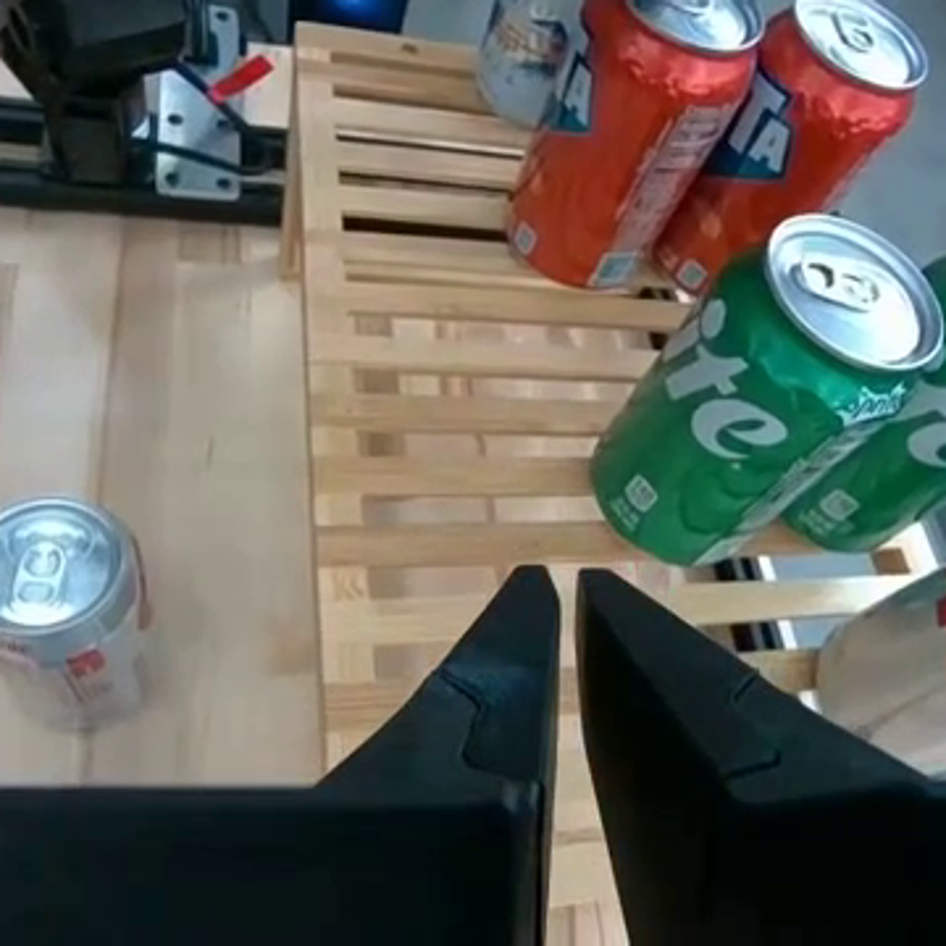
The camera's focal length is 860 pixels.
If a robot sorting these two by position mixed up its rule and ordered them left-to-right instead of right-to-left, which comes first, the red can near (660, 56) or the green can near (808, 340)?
the red can
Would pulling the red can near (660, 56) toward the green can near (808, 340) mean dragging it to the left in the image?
no
